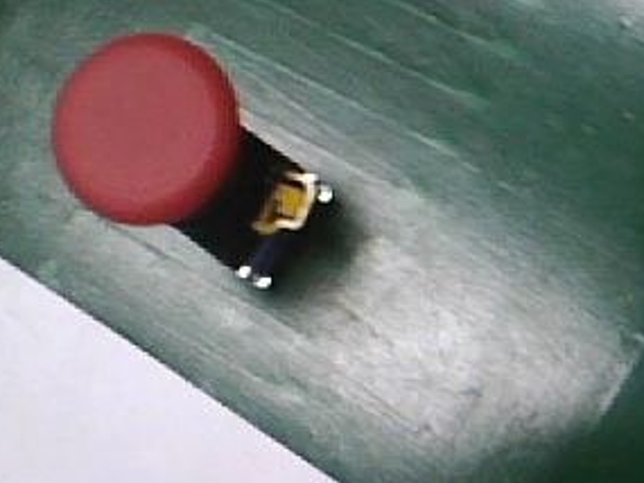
What's the z-distance of the spot at pixel <355, 445> from the camera, in mm?
Answer:
272 mm
Please tell me the depth of the spot at pixel <631, 402> as seen from the camera. (Unit: mm)
Answer:
261 mm
distance camera the spot at pixel <202, 371>
(Unit: mm)
Answer:
282 mm
Compare the depth of the spot at pixel <335, 332> and the spot at pixel <231, 98>. Which is farther?
Answer:
the spot at pixel <335, 332>
